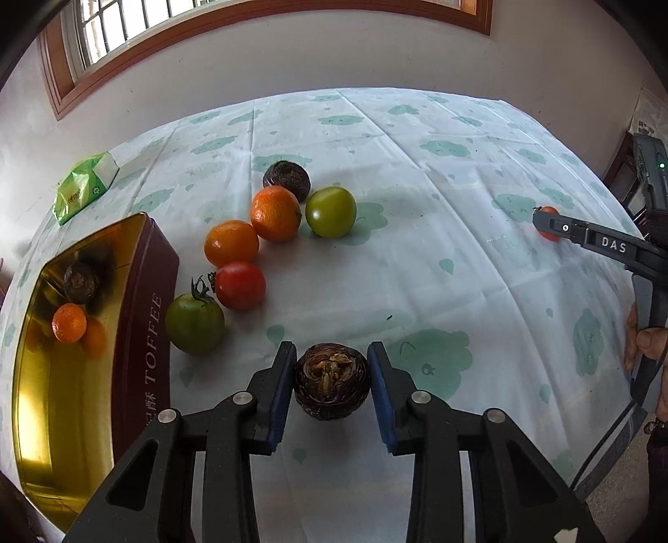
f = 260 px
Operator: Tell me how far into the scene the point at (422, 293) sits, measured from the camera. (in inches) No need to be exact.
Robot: Approximately 6 in.
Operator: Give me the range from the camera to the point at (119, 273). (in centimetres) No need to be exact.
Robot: Approximately 12 cm.
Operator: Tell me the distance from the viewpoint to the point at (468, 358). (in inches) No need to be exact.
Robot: Approximately 5 in.
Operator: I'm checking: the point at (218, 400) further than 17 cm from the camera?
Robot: No.
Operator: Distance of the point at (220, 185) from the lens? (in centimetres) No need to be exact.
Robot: Approximately 24 cm.
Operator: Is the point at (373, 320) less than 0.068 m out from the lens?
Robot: No.
